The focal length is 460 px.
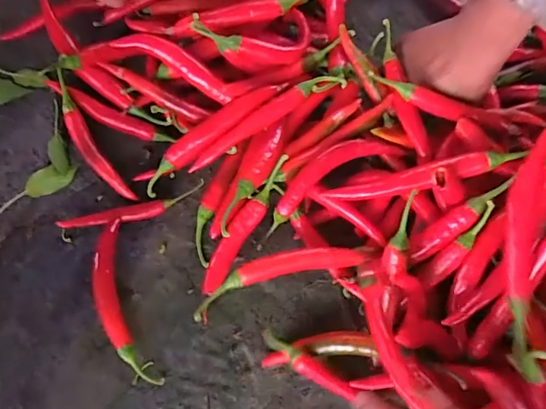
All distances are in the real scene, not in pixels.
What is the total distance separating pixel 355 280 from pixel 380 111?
160 millimetres

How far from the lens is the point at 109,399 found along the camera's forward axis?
39.6 cm

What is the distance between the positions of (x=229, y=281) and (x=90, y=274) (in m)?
0.13

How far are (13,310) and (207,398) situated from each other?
7.61 inches

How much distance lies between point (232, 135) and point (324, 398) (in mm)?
257

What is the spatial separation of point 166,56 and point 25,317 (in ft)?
0.88

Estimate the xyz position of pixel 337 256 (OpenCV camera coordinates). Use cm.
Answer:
(5.8, 4.7, 41.8)

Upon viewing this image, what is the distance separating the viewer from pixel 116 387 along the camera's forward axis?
0.40 meters

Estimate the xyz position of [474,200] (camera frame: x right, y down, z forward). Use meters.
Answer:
(0.165, -0.003, 0.382)

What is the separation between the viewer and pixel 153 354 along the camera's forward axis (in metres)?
0.41

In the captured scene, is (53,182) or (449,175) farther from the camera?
(53,182)

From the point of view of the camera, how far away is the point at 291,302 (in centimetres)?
44.3

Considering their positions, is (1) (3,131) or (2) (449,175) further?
(1) (3,131)

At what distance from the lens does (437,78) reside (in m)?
0.43

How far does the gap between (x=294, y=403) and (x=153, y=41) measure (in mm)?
354

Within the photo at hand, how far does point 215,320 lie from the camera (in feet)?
1.41

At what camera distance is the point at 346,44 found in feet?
1.45

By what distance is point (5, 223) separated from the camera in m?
0.41

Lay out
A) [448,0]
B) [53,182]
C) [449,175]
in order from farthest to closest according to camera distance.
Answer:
[448,0] > [53,182] > [449,175]

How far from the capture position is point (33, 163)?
42.3 centimetres

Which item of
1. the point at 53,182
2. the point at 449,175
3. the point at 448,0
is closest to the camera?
the point at 449,175

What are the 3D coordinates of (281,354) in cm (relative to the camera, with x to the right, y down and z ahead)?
(0.7, 13.6, 41.7)

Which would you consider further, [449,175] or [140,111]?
[140,111]
